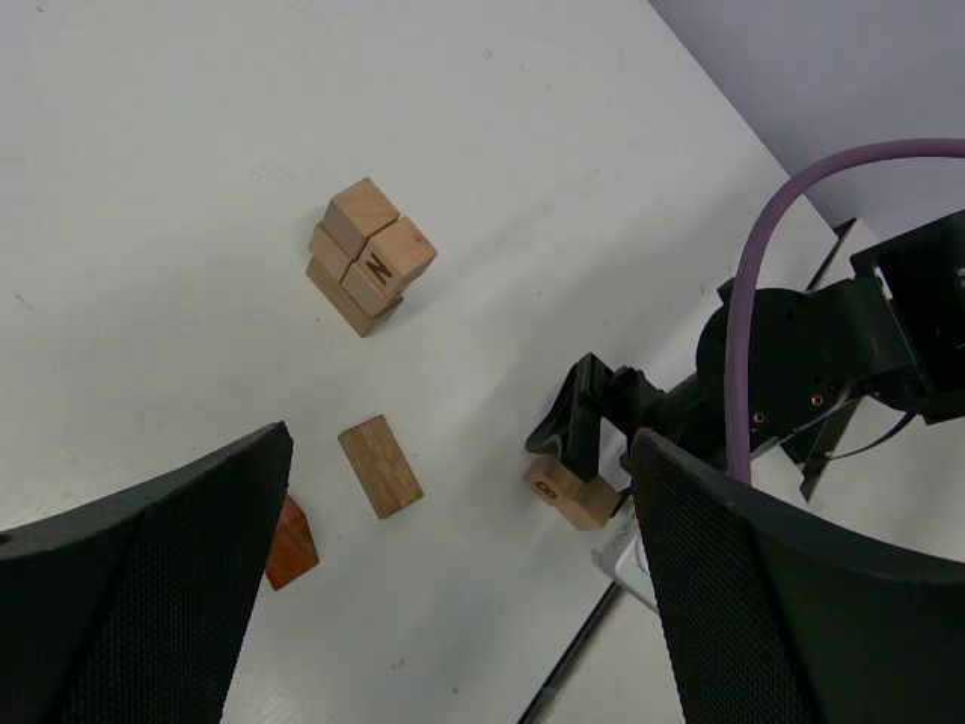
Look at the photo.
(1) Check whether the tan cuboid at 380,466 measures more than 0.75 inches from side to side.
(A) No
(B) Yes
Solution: (B) Yes
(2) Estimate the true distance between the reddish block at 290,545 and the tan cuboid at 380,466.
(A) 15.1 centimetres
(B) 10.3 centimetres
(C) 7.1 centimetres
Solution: (C) 7.1 centimetres
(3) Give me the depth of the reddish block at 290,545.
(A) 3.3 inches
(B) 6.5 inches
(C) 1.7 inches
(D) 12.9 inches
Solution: (D) 12.9 inches
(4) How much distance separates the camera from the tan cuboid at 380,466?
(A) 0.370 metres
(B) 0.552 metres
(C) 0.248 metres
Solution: (A) 0.370 metres
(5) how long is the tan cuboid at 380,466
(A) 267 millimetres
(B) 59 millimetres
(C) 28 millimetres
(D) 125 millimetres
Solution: (B) 59 millimetres
